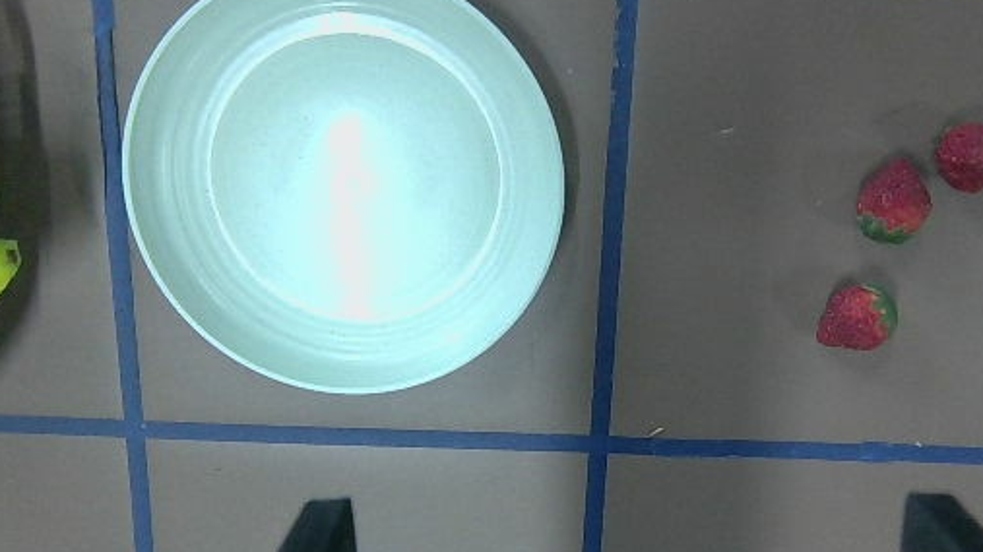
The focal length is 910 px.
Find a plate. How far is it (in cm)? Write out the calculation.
Position in the image: (342, 161)
Opposite edges: (125, 175), (563, 175)
Apparent size = 563 - 125 = 438 px
Physical size ≈ 19.6 cm
Depth = focal length · physical size / apparent size = 910 · 19.6 / 438 = 40.7 cm
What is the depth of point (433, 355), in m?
0.434
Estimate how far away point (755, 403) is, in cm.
46.4
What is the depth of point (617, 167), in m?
0.432
